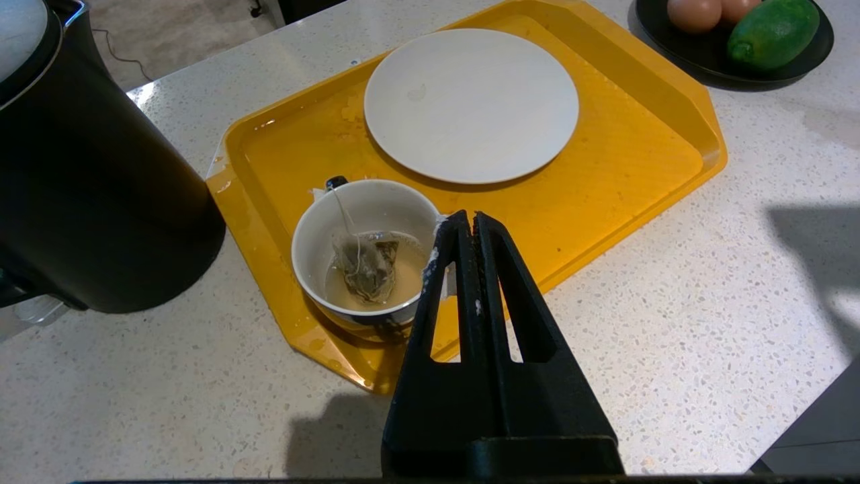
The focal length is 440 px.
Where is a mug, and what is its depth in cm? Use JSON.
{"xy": [366, 258], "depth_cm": 30.5}
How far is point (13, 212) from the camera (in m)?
0.232
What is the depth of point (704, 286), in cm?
34.8
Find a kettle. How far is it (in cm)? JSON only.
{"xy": [88, 181], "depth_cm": 24.8}
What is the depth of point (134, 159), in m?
0.274
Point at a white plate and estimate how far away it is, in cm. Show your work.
Location: (470, 105)
Endpoints: (363, 106), (579, 106)
Size in pixels = 579 - 363 = 216 px
Physical size ≈ 20.4 cm
Depth = focal length * physical size / size in pixels = 440 * 20.4 / 216 = 41.6 cm
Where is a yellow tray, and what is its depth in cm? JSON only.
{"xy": [624, 134], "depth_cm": 42.3}
